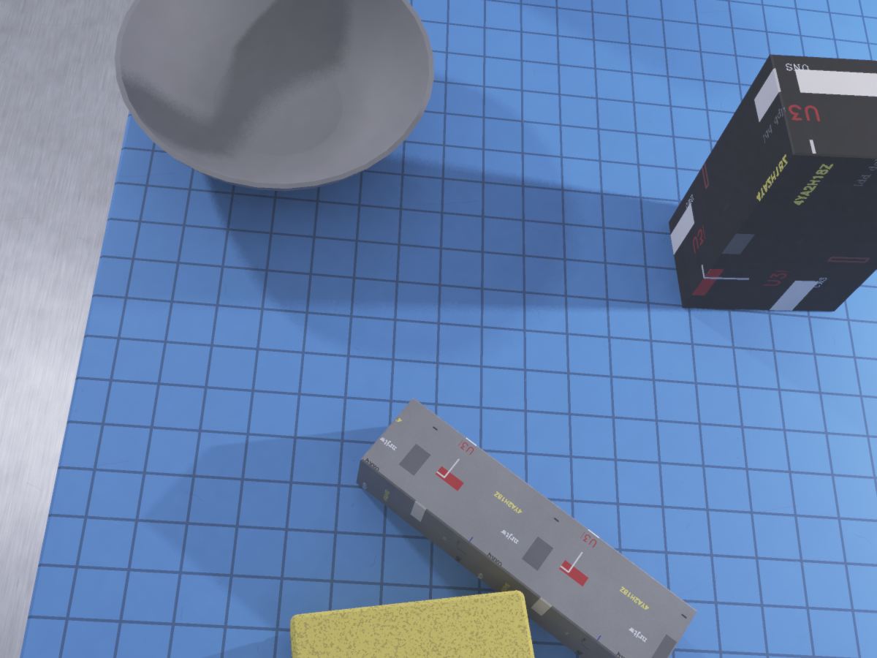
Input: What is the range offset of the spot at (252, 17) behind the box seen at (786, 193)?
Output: 149 millimeters.
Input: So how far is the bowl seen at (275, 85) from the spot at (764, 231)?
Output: 310 millimeters.
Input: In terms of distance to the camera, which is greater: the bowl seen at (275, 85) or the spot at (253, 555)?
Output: The bowl seen at (275, 85).
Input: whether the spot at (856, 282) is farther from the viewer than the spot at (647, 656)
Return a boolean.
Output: True
